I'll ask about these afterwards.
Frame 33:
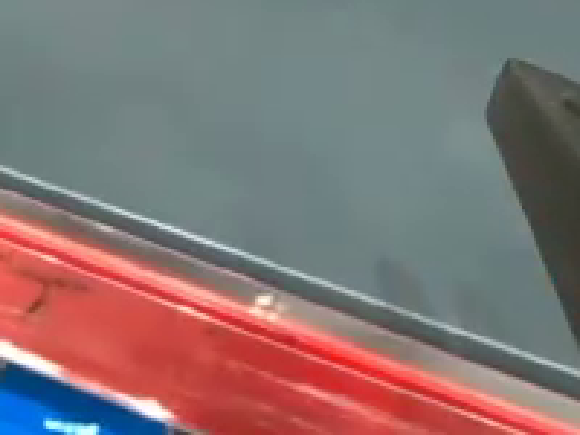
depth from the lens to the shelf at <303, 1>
11.9 inches
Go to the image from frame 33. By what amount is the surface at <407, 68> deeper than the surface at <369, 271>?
1.6 inches
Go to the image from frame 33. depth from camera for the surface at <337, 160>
10.7 inches
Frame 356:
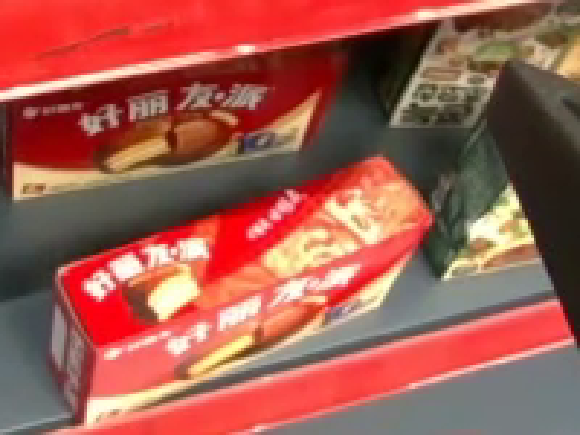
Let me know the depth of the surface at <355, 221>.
25.9 inches
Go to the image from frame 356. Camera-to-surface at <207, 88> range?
27.5 inches
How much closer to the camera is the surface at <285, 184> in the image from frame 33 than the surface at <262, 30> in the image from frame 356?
3.5 inches
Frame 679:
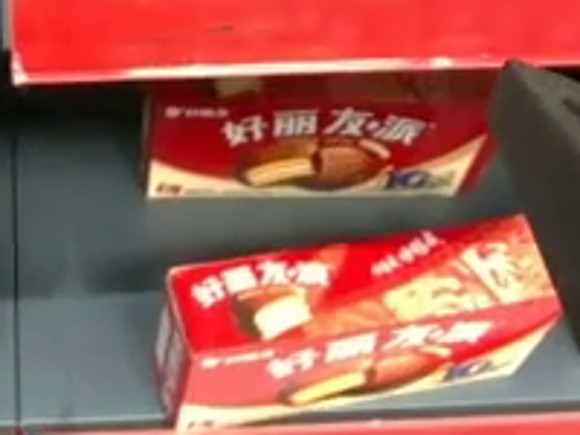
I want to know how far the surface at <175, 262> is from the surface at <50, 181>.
4.7 inches
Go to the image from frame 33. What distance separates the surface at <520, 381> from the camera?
10.3 inches
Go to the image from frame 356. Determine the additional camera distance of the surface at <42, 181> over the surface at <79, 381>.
4.3 inches
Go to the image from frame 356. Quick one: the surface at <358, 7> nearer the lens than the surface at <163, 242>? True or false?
true
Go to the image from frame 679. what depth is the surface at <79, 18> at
11.7 inches
